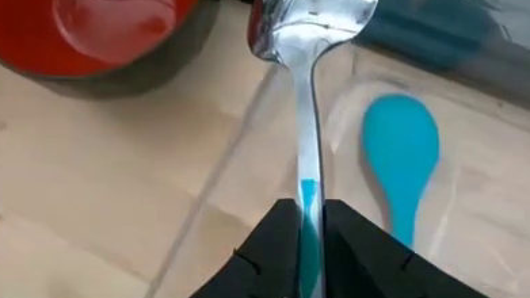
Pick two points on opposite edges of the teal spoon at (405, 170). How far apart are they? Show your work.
Real size ~ 2.8 cm
Edge pixels: (370, 170), (433, 170)
Size in the image = 433 - 370 = 63 px
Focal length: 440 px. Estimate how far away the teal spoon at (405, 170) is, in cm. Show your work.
Depth = focal length * real size / size in the image = 440 * 2.8 / 63 = 19.6 cm
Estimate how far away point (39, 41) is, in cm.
20.4
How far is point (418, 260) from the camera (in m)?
0.072
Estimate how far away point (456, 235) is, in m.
0.203
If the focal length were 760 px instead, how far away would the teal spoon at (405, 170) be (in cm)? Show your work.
Depth = focal length * real size / size in the image = 760 * 2.8 / 63 = 33.8 cm
